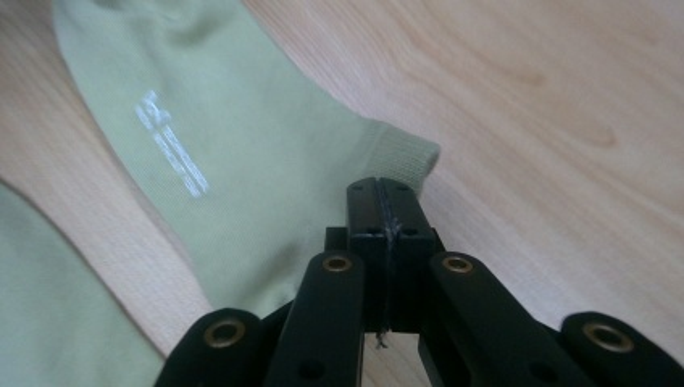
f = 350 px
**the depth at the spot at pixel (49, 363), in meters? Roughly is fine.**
0.13

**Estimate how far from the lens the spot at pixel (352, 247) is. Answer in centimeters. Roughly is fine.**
8

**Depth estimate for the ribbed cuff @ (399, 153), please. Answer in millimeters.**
100

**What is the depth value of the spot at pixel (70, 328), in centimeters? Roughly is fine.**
13

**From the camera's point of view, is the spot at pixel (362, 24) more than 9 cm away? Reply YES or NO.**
YES

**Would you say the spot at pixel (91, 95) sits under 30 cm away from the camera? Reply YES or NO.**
YES

